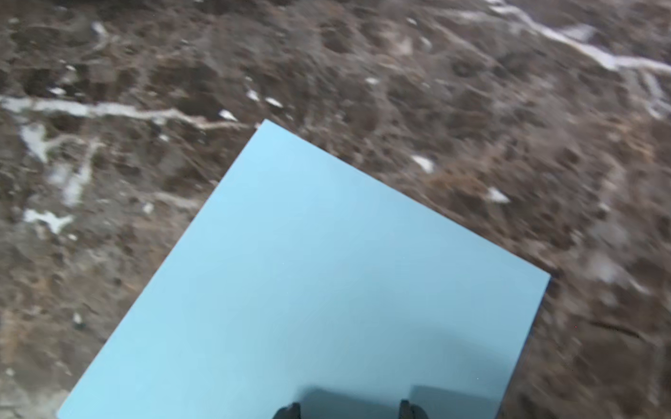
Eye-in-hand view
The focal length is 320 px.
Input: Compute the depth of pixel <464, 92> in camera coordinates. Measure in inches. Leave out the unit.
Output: 5.4
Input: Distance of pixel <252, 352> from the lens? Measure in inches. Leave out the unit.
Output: 4.1
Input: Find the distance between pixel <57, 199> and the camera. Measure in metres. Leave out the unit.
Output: 0.130
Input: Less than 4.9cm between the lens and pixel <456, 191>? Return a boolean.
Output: false
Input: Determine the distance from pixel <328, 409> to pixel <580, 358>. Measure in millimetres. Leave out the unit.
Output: 84
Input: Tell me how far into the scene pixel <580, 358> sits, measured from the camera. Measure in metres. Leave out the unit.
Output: 0.100
